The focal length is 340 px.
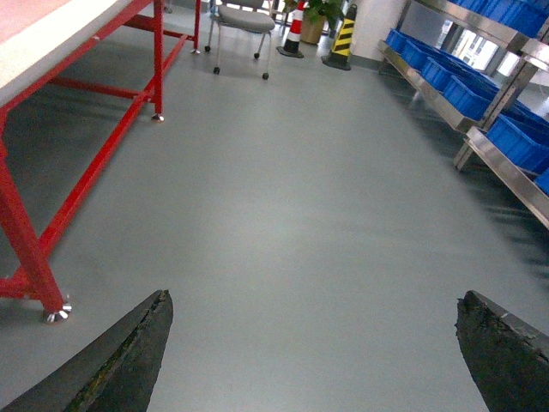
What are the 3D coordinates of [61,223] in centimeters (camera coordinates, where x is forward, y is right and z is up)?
(121.5, -77.6, -3.7)

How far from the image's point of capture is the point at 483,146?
217.1cm

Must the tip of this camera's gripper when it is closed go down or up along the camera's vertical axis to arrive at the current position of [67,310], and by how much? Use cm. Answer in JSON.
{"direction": "down", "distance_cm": 29.4}

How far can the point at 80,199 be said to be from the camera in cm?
135.2

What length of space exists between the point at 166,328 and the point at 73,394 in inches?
1.30

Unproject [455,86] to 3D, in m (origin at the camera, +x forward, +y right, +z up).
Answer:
(2.570, 1.321, 0.955)

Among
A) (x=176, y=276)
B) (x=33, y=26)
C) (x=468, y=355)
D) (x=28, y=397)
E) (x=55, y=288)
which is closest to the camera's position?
(x=28, y=397)

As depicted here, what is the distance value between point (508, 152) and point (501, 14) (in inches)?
37.20

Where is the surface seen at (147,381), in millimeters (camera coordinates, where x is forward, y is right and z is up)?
(85, -33, -42)

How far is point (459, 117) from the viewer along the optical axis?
2.445 meters

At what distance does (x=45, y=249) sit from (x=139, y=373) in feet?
4.181

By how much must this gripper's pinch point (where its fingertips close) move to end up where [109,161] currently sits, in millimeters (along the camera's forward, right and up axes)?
(1659, -885, 287)

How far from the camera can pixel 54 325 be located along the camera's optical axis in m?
1.090

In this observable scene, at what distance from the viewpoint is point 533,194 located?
1.793 metres

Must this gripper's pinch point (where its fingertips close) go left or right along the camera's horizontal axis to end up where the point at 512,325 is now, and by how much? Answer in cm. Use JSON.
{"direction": "right", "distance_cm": 4.5}

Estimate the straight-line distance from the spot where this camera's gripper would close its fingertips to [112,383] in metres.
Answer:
0.055

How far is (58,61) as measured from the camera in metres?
0.816

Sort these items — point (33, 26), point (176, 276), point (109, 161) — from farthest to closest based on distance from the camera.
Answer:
point (109, 161) > point (176, 276) > point (33, 26)

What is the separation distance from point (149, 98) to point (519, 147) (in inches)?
86.87

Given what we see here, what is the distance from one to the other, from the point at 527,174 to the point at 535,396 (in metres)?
2.351

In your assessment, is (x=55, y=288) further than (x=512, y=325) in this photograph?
Yes

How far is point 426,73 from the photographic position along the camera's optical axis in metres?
2.947

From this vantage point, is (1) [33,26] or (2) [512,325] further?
(1) [33,26]

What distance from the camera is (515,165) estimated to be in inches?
76.03

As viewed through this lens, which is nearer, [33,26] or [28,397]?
[28,397]

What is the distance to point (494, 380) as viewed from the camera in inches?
3.29

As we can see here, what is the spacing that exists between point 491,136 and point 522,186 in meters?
0.451
